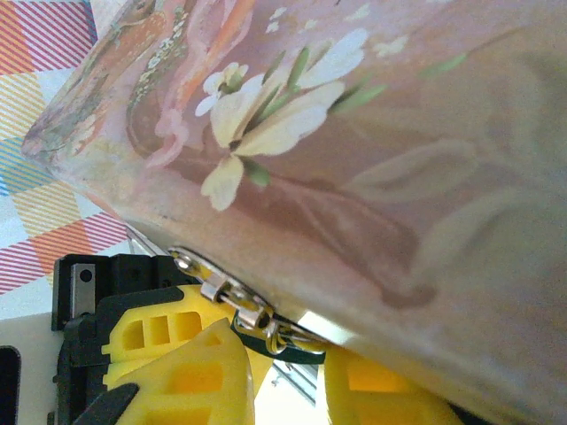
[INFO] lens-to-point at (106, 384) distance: 0.131 m
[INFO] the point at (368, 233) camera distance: 0.064 m
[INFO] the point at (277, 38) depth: 0.111 m
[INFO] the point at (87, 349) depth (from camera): 0.138 m
